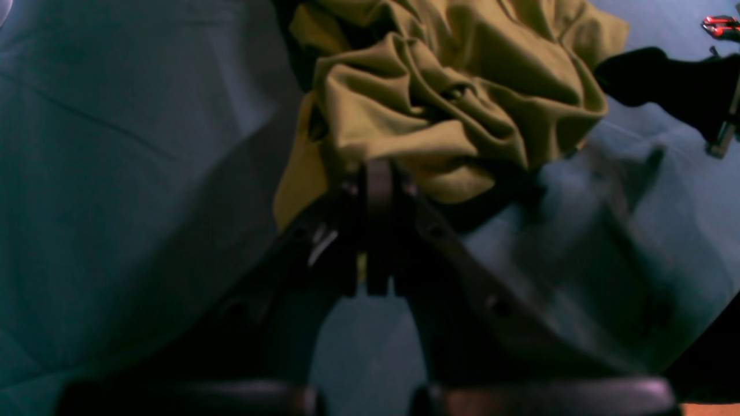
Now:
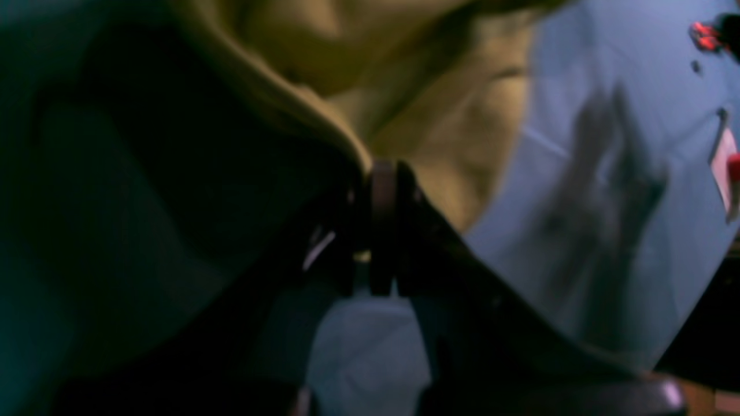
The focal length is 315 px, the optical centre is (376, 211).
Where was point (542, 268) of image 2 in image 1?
[564, 190]
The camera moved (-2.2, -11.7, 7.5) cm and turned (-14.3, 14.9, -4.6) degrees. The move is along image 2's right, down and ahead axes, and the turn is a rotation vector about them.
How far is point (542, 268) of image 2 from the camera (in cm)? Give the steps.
In image 1: (564, 190)
Lens distortion: small
With the camera's turn undone = (564, 190) rotated by (14.3, -14.9, 4.6) degrees = (475, 126)
Disparity in y = 126 - 268 = -142 px
Pixels from centre = 126 - 211 = -85 px
Depth = (focal length × move down - pixels from centre × move ahead) / disparity = (315 × (-11.7) - (-85) × 7.5) / (-142) = (-3685.5 - (-637.5)) / (-142) = -3048 / (-142) = 21.5 cm
